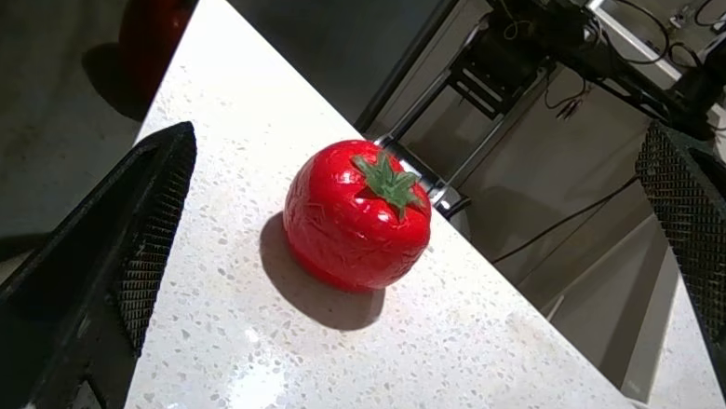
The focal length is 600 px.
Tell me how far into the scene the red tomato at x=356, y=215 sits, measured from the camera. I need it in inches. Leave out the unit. 11.2
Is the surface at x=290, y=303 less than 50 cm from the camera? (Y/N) Y
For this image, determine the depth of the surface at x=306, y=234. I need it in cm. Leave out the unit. 29.5
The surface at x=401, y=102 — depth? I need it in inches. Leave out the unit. 61.6
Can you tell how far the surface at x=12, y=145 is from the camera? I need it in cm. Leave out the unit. 19.1
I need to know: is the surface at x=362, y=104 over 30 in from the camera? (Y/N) Y
